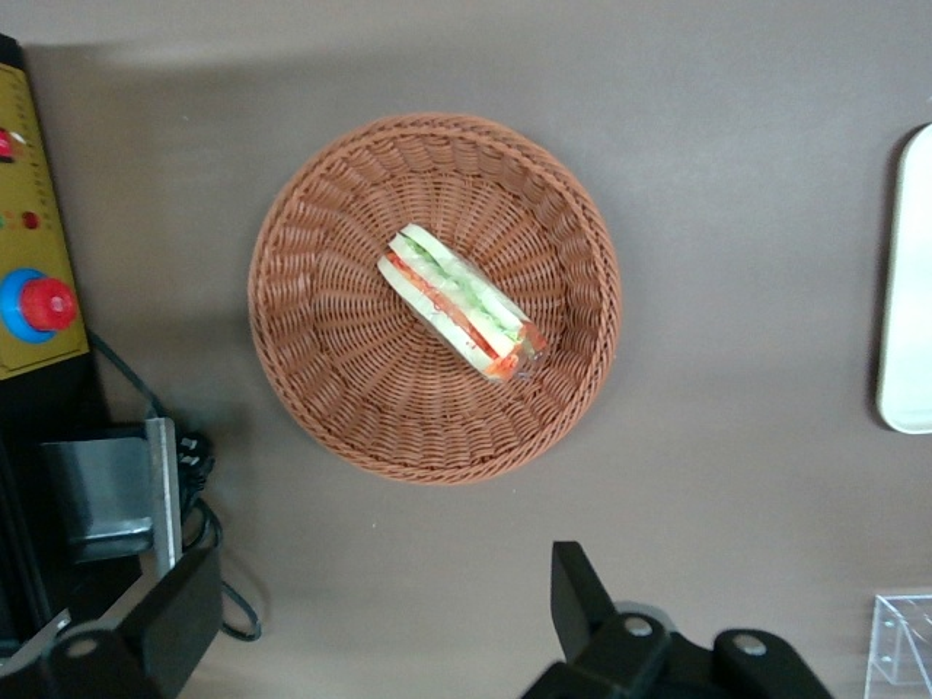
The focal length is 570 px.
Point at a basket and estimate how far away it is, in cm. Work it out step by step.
Pixel: (337, 337)
Edges: (248, 299), (621, 299)
Span in the image = 621 - 248 = 373 px
True span ≈ 29.2 cm
Depth = focal length × true span / span in the image = 570 × 29.2 / 373 = 44.6 cm
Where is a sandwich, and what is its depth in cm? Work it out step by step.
Pixel: (465, 303)
Edges: (434, 330), (482, 277)
Span in the image = √((482 - 434)² + (330 - 277)²) = 72 px
True span ≈ 5.0 cm
Depth = focal length × true span / span in the image = 570 × 5.0 / 72 = 39.6 cm
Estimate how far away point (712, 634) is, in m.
0.567
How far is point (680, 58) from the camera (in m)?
0.445
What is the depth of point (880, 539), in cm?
53.7
